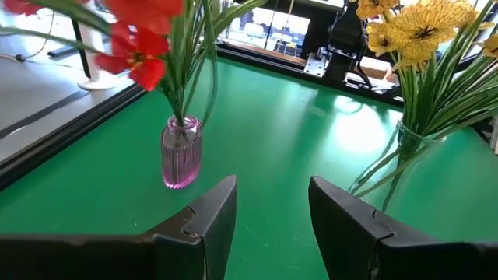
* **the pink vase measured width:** 4.6 centimeters.
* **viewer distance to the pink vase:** 28.9 centimeters.
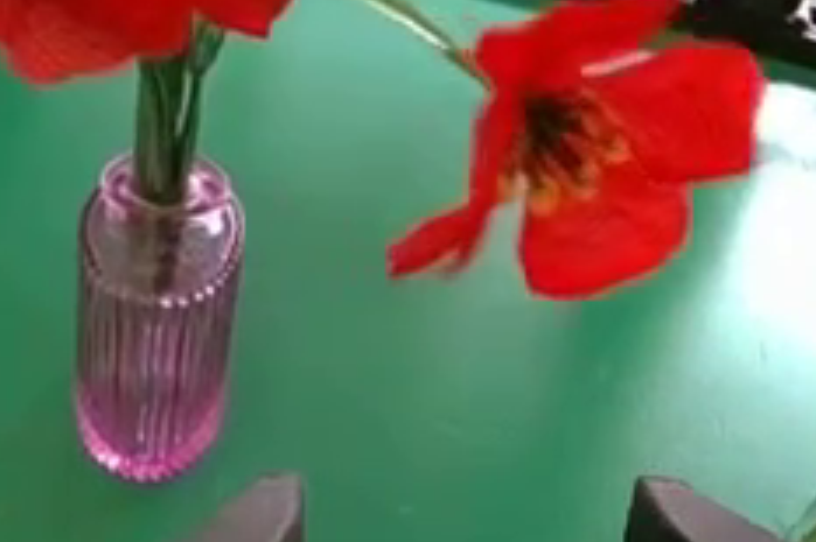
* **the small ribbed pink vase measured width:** 4.1 centimeters.
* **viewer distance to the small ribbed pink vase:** 29.4 centimeters.
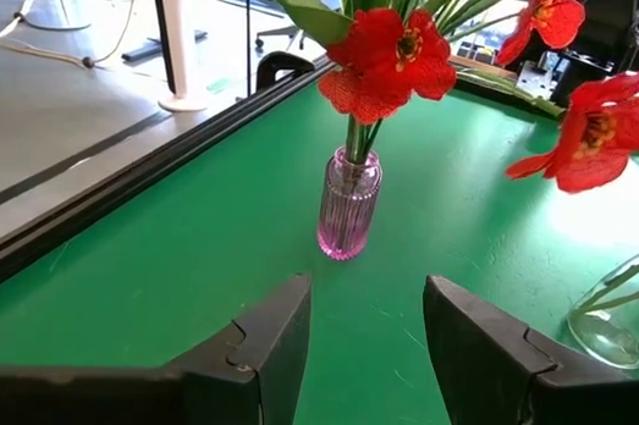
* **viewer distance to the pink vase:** 29.8 centimeters.
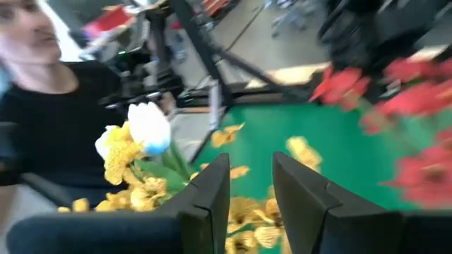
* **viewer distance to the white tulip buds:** 19.9 centimeters.
